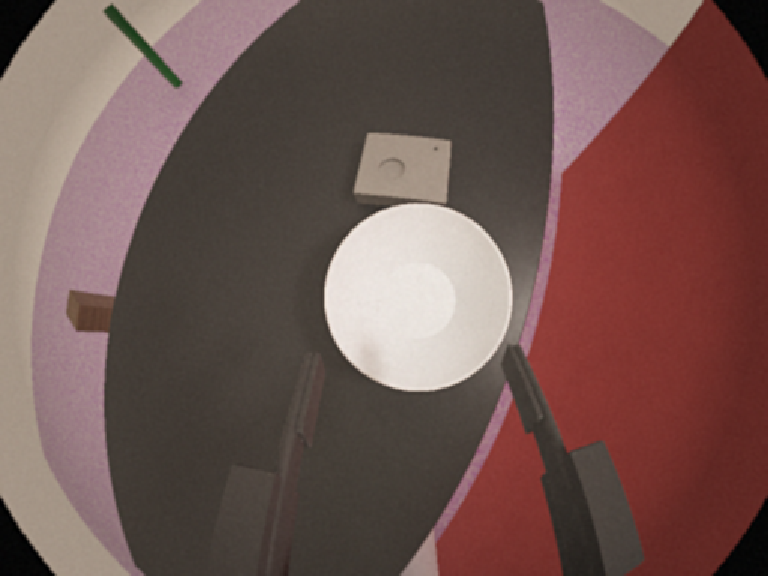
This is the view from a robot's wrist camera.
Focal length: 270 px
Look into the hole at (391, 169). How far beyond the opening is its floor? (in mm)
5
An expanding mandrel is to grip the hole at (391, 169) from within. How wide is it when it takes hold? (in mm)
25
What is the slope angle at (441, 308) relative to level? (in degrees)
0
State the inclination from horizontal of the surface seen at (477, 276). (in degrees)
53
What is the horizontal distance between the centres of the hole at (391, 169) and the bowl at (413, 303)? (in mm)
124
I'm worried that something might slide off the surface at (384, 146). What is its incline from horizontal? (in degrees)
0
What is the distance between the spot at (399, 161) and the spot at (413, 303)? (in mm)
136
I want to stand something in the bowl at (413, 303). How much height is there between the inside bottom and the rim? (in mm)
47
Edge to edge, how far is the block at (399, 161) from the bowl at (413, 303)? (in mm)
32
